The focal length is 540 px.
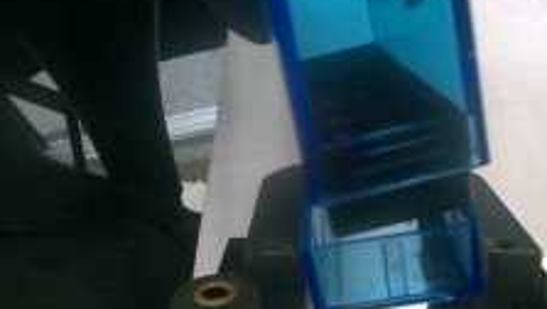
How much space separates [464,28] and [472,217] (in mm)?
26

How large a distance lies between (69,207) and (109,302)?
14.4 cm

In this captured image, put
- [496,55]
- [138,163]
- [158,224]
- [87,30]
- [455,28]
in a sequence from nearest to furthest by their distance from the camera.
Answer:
1. [455,28]
2. [496,55]
3. [87,30]
4. [158,224]
5. [138,163]

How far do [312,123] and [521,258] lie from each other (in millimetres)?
35

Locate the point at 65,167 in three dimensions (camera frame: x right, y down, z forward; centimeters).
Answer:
(-15.4, 1.1, 41.1)

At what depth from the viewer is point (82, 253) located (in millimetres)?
322

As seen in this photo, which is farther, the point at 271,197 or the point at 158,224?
the point at 158,224

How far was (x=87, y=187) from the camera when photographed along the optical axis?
0.414 metres

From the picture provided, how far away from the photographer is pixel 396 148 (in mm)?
75

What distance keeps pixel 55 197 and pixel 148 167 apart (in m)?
0.094

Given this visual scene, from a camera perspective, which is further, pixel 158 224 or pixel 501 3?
pixel 158 224

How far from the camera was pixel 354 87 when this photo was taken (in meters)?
0.075

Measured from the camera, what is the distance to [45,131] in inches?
52.09

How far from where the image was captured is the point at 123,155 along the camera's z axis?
0.461 metres

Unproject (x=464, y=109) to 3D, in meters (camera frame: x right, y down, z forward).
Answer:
(0.027, -0.006, 0.072)

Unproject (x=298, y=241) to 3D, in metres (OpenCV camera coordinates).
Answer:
(0.004, 0.013, 0.080)

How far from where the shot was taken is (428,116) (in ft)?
0.241

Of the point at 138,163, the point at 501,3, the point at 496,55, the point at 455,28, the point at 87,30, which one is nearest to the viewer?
the point at 455,28

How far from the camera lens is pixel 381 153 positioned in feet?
0.248

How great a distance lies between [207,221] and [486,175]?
0.131 m

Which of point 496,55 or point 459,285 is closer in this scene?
point 459,285

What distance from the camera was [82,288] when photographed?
0.904 feet

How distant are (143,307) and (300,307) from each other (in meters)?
0.219
